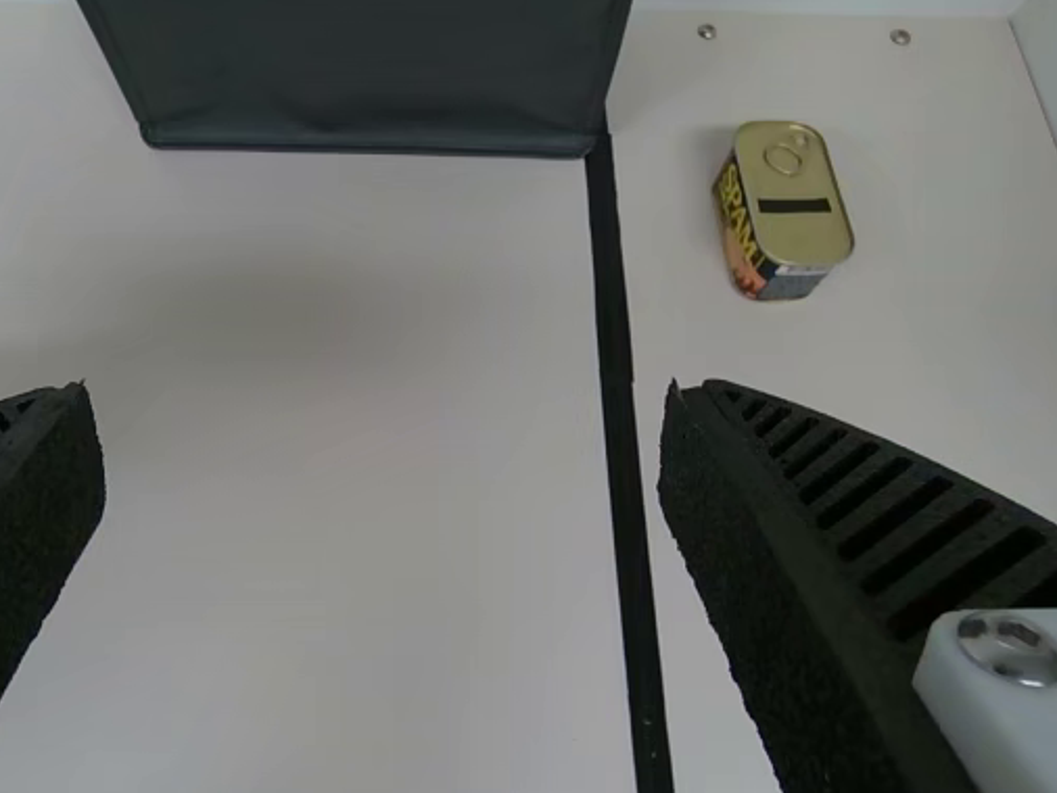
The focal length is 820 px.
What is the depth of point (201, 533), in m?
0.426
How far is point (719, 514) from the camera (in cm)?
9.4
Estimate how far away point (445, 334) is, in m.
0.476
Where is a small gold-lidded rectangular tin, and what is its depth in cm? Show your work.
Pixel: (780, 199)
Edges: (753, 124), (804, 296)
Size in the image = √((804 − 753)² + (296 − 124)²) = 179 px
True size ≈ 10.7 cm
Depth = focal length × true size / size in the image = 820 × 10.7 / 179 = 49.0 cm
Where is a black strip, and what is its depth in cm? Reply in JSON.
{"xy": [608, 259], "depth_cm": 50.0}
